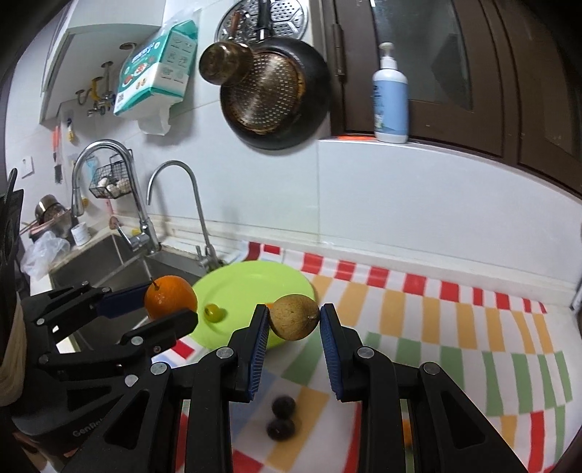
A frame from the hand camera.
Estimate depth: the spot at [382, 337]. Roughly 11.4 inches.
Camera-to-spot at [459, 222] range? Roughly 12.5 inches.
depth from camera for the spot at [400, 215] Roughly 14.3 inches.
Out of the spot at [133, 274] and the spot at [459, 182], which one is the farther away? The spot at [133, 274].
Tell me the distance from the camera to the spot at [365, 162]. Roughly 13.6 inches.
